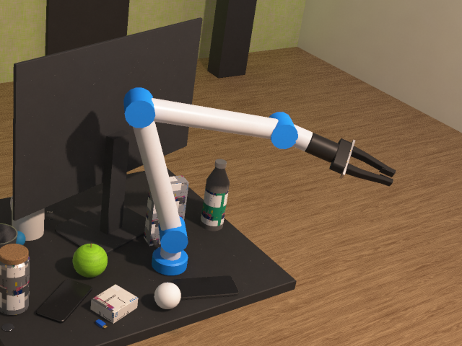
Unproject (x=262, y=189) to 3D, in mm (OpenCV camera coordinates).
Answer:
(148, 76, 3654)

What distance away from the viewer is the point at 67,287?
1.763 metres

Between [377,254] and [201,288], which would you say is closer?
[201,288]

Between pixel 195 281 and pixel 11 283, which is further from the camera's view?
pixel 195 281

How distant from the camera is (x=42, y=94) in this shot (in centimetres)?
163.4

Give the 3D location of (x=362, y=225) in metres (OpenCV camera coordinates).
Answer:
(0.590, 0.238, 3.482)

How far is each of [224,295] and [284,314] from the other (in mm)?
1066

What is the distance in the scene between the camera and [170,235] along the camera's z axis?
181.7cm

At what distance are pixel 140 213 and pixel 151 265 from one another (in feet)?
0.783

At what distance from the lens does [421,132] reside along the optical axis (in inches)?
178.04

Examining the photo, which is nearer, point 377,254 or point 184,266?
point 184,266

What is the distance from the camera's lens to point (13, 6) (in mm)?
4153

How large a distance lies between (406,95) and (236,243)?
122.76 inches

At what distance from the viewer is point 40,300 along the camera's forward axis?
1720 millimetres

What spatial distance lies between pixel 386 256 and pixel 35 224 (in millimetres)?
1800

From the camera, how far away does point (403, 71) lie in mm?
4861

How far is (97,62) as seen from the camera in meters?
1.730

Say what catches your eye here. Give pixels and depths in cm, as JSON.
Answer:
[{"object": "jar", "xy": [14, 279], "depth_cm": 161.4}, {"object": "box", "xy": [114, 303], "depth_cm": 170.0}]
